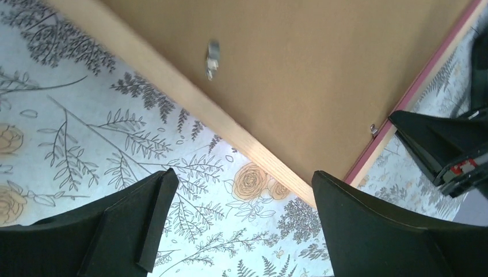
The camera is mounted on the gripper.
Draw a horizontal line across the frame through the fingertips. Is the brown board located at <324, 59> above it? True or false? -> True
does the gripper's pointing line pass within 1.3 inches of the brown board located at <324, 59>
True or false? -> False
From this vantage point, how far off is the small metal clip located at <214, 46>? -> 6 inches
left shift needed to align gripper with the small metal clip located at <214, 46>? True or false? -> True
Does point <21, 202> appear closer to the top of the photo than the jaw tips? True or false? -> False
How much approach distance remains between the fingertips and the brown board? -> 4 inches
